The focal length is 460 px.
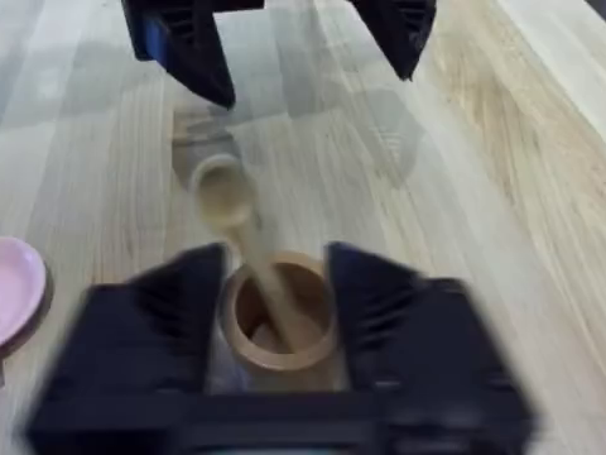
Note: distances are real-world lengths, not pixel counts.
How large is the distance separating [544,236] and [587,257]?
0.085 ft

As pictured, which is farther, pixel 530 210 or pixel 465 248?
pixel 530 210

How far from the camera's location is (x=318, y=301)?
9.01 inches

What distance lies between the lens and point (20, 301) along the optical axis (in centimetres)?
25.4

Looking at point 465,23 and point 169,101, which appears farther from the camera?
point 465,23

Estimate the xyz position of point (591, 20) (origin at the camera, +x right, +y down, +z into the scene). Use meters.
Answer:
(0.275, -0.198, 0.457)

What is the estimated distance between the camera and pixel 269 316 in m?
0.240

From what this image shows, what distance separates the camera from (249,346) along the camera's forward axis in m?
0.202

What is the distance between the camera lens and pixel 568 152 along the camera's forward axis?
349 millimetres

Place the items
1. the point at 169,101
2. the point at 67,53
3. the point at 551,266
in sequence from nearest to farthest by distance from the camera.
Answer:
the point at 551,266, the point at 169,101, the point at 67,53

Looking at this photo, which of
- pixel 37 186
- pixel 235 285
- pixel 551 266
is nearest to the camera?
pixel 235 285

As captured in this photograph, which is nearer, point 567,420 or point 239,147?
point 567,420

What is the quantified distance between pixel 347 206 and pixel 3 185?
24.2 centimetres

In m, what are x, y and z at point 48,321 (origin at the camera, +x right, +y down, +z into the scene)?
(-0.144, 0.054, 0.254)

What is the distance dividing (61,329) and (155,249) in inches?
2.75

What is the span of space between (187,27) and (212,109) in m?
0.147

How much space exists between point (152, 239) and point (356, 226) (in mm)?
132

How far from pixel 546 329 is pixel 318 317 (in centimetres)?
13.1

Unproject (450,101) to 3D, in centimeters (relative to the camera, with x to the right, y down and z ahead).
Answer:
(11.8, -10.2, 38.0)

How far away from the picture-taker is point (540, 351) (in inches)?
10.13

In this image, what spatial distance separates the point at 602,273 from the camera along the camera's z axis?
0.288 meters

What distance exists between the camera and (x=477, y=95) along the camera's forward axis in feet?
1.264

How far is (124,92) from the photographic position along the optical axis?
0.376 meters
